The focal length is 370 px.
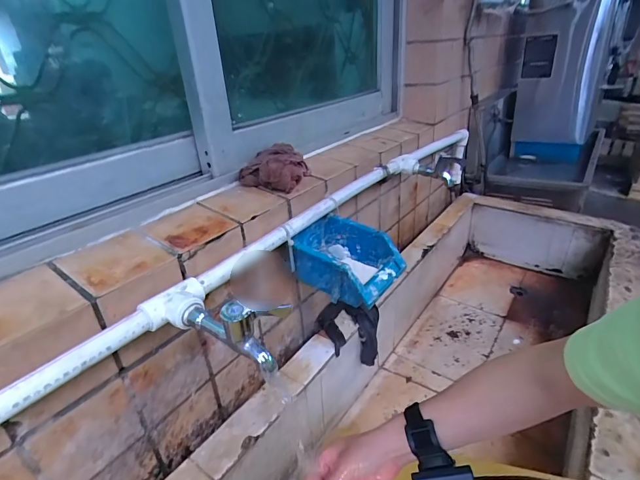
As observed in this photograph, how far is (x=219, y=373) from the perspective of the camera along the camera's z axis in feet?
1.858

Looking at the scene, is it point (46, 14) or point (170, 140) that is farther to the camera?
point (170, 140)

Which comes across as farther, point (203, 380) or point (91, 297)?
point (203, 380)

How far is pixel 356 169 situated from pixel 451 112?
0.546 meters

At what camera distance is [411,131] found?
3.219 ft

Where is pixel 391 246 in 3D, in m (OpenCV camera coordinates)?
(0.120, 0.010, 0.628)

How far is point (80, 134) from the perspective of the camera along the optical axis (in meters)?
0.501

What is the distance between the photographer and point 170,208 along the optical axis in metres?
0.558

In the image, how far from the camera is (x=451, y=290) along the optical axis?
3.766ft

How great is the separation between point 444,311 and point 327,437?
1.628 ft

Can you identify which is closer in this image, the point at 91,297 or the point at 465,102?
the point at 91,297

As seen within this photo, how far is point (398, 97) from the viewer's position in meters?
1.032

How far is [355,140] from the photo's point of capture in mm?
898

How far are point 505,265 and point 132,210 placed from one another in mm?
1144

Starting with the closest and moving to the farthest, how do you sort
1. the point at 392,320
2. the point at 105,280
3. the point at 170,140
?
the point at 105,280, the point at 170,140, the point at 392,320

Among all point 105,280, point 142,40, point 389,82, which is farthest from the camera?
point 389,82

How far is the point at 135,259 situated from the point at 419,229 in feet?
2.822

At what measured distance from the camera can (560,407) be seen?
1.310 feet

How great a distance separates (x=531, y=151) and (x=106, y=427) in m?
1.644

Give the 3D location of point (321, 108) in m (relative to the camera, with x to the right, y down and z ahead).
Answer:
(0.004, -0.288, 0.818)

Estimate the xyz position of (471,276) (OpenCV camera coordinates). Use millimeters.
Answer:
(486, 116, 1199)

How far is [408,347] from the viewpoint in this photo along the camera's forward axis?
3.082ft

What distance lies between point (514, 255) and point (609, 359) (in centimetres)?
101.6
